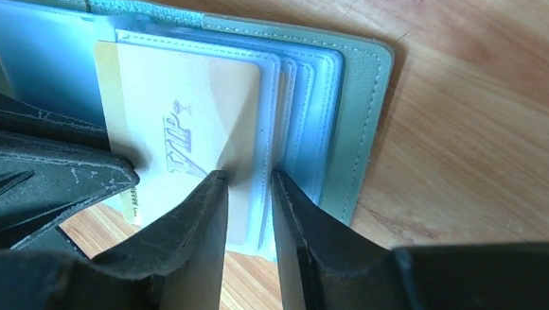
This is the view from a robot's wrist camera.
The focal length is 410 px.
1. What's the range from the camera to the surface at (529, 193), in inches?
4.4in
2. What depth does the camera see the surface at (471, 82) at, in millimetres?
108mm
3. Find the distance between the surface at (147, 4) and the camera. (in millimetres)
134mm
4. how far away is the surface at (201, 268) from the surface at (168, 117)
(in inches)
2.6in
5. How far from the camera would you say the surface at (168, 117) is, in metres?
0.137m
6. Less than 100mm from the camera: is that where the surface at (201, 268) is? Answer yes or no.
yes
